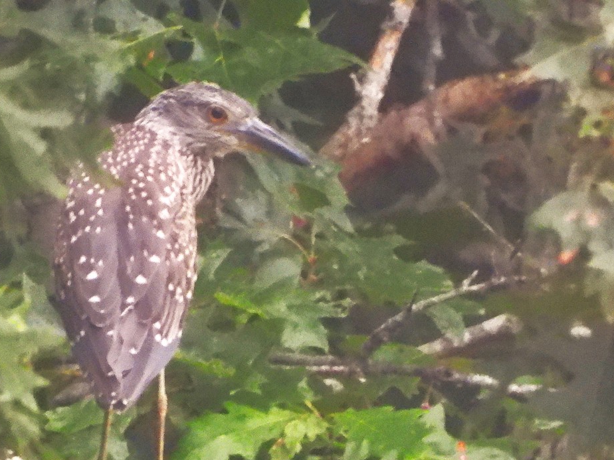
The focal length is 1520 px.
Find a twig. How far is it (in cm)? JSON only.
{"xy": [424, 373], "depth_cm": 152.8}
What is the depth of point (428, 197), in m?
1.796
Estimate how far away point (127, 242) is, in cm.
140.6
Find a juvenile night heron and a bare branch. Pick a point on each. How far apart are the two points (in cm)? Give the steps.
Juvenile night heron: at (146, 242), depth ~ 141.3 cm
Bare branch: at (427, 303), depth ~ 160.4 cm
Difference in the image plane ~ 28.3 cm
Depth difference = 160.4 - 141.3 = 19.1 cm
Straight-line distance = sqrt(difference in the image plane**2 + depth difference**2) = sqrt(28.3**2 + 19.1**2) = 34.1 cm
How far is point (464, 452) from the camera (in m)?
1.553
